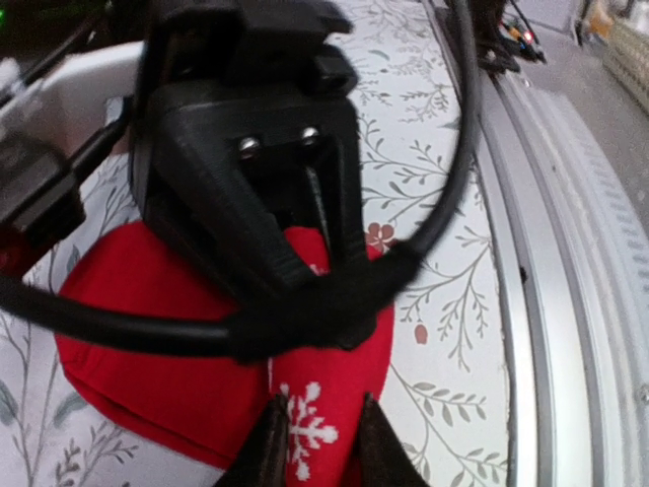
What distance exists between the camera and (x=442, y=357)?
0.403 feet

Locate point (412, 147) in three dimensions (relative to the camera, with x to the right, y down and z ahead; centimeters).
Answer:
(5.5, -5.5, 19.9)

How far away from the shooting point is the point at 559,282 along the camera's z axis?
0.469ft

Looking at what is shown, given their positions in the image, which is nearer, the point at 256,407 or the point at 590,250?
the point at 256,407

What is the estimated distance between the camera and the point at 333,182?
0.107 m

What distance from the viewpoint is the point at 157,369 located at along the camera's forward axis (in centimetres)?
10.7

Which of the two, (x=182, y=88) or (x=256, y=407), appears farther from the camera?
(x=256, y=407)

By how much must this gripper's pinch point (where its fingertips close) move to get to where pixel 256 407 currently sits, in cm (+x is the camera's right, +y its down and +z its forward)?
(-2.2, 0.4, 1.1)

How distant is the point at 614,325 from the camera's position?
0.411 feet

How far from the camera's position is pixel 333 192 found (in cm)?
10.8

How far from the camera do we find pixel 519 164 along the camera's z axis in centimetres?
19.5

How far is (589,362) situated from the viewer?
0.117m

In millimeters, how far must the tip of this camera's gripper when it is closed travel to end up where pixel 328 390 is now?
16

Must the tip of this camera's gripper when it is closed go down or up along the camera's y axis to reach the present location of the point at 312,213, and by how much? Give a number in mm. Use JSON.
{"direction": "up", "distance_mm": 60}

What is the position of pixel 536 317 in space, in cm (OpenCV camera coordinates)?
(9.8, 3.6, 13.3)

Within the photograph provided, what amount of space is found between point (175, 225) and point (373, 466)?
0.094m

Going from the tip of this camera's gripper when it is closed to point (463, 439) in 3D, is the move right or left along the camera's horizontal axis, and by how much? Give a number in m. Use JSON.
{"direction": "right", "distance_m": 0.051}

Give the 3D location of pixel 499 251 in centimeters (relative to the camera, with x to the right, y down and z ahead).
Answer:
(8.7, 0.6, 15.4)

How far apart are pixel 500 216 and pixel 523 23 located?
0.382 metres

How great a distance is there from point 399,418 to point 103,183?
0.198 m

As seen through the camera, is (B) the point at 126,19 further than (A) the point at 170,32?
Yes

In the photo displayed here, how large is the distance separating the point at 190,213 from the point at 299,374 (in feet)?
0.213

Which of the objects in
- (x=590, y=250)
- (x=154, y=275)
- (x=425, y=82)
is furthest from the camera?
(x=425, y=82)

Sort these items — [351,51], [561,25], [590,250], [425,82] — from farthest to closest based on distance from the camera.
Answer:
[561,25] → [351,51] → [425,82] → [590,250]

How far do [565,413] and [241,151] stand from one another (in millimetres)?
154

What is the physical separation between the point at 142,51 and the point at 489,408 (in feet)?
0.544

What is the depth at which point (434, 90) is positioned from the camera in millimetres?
248
